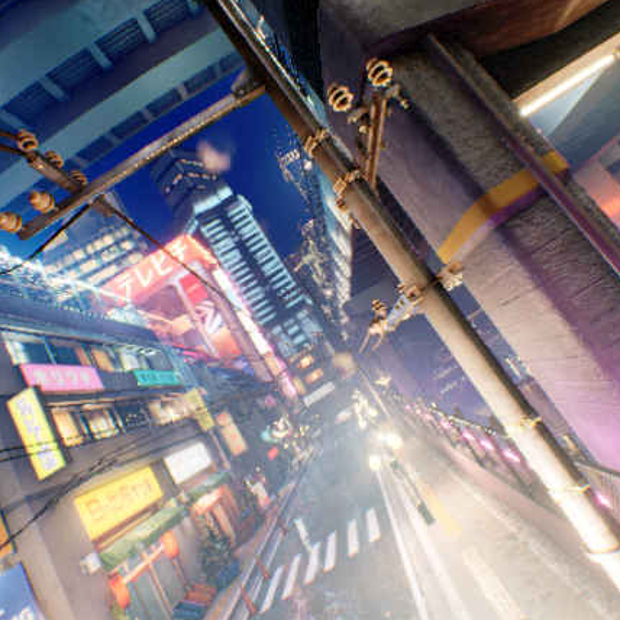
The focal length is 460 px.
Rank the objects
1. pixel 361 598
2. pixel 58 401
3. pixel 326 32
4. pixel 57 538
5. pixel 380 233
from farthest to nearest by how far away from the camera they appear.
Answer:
pixel 58 401, pixel 57 538, pixel 361 598, pixel 326 32, pixel 380 233

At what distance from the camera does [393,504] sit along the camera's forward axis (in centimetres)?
1578

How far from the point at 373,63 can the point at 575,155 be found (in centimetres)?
4000

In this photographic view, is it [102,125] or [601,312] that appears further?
[102,125]

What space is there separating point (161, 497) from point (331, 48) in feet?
58.6

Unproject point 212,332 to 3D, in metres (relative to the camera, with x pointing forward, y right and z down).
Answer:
(61.49, -13.15, 2.72)

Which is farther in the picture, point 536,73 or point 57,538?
point 57,538

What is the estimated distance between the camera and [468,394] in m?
61.9

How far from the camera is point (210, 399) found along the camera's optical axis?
123 ft

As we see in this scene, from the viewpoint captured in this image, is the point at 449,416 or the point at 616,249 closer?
the point at 616,249

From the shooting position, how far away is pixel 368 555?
511 inches

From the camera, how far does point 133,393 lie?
21441 millimetres

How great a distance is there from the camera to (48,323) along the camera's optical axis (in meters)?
17.7

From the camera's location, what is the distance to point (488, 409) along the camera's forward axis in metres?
48.8

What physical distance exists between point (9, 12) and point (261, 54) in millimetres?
22750

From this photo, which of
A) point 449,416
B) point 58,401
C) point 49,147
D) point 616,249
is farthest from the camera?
point 49,147

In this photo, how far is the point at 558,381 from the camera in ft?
27.2

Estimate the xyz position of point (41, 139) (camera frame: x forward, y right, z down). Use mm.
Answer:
(24041, -14756, -9385)

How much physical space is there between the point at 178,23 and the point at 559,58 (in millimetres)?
22728

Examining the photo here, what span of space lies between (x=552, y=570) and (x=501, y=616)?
3.46ft

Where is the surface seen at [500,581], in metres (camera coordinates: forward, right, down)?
(7.93, 3.01, 4.29)

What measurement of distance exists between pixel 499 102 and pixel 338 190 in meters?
5.24

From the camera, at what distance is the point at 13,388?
13.9m
